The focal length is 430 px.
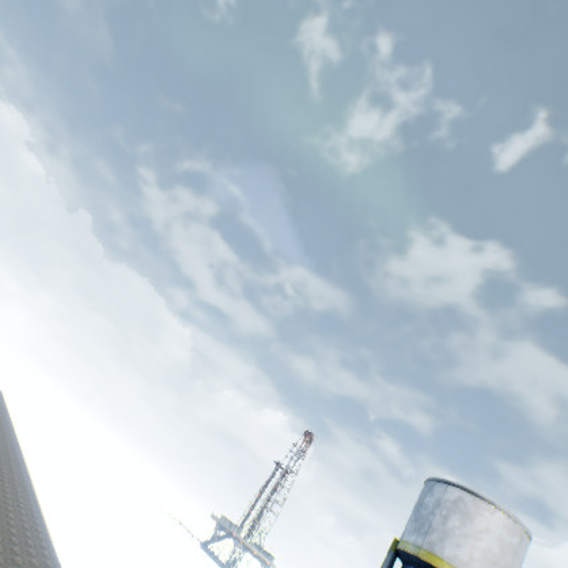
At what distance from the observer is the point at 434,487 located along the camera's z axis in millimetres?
19207

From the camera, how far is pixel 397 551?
61.1 ft

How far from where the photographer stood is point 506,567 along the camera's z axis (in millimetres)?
17041

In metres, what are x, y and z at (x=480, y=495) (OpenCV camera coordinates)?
(7.54, 8.33, 18.08)

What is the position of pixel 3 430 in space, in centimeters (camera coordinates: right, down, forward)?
(-2817, 1461, 4034)

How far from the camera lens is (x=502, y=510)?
17.8 metres

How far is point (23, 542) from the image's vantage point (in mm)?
18791

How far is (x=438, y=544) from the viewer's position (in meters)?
17.3

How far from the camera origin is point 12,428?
4554 cm

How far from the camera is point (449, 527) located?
1759cm

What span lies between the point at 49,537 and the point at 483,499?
21608mm

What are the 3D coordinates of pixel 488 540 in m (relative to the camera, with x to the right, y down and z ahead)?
(7.47, 9.60, 17.22)

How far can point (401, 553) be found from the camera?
60.0 ft
